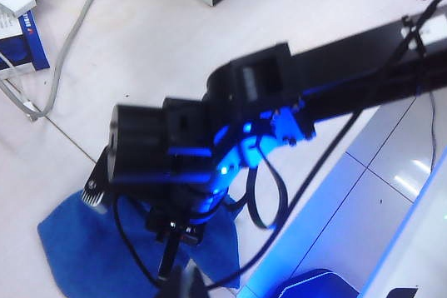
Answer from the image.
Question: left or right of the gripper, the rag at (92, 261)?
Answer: It's left for the rag at (92, 261).

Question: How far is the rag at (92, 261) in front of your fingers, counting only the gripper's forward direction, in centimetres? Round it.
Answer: 24 centimetres from the fingertips.

